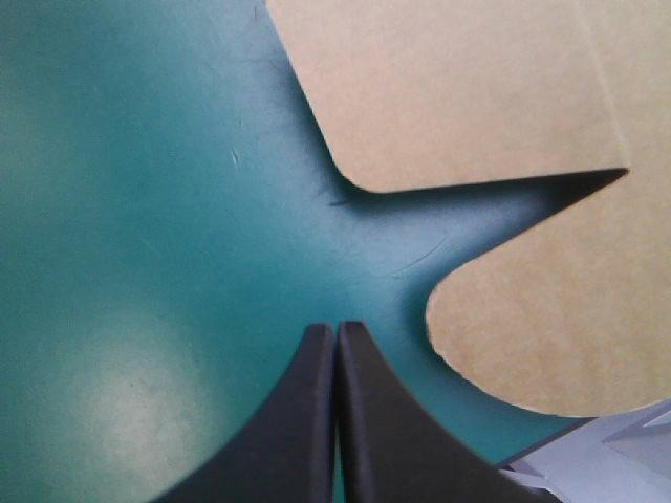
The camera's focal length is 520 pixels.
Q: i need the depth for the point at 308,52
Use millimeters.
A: 198 millimeters
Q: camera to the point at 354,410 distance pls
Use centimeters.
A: 8.2 centimeters
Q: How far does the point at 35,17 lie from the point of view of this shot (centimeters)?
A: 24.8 centimeters
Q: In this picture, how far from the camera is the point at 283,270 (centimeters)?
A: 23.2 centimeters
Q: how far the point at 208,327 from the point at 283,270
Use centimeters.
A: 4.1 centimeters
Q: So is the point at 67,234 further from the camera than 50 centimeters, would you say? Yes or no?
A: no
